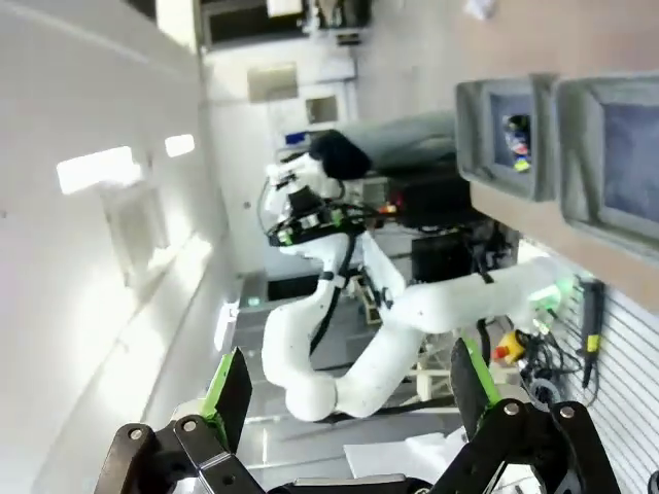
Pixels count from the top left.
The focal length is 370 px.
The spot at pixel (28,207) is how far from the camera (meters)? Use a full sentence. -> From where the picture was taken, the spot at pixel (28,207) is about 1.42 m away.
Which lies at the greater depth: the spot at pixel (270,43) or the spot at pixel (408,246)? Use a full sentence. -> Seen from the camera, of the spot at pixel (270,43) and the spot at pixel (408,246) the further one is the spot at pixel (270,43).
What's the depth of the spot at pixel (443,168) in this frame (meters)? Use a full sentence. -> The camera is separated from the spot at pixel (443,168) by 2.11 m.
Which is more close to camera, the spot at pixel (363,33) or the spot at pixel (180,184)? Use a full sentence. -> In this photo, of the spot at pixel (363,33) and the spot at pixel (180,184), the one closer to the camera is the spot at pixel (180,184).
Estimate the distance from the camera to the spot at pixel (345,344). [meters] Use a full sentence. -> Along the camera's viewing axis, the spot at pixel (345,344) is 4.46 m out.
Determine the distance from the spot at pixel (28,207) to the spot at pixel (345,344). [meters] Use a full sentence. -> distance from the spot at pixel (28,207) to the spot at pixel (345,344) is roughly 3.71 m
